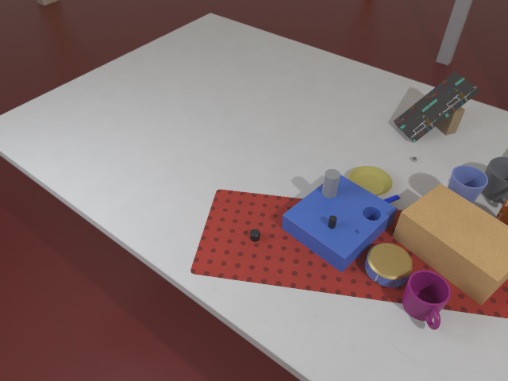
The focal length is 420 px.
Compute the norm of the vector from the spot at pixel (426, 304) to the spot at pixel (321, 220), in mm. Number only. 251
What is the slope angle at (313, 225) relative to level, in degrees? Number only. 0
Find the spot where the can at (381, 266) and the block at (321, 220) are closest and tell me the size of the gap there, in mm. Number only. 15
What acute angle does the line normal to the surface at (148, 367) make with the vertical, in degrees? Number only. 0
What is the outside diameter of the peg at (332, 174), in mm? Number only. 32
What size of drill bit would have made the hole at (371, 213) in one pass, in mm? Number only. 38
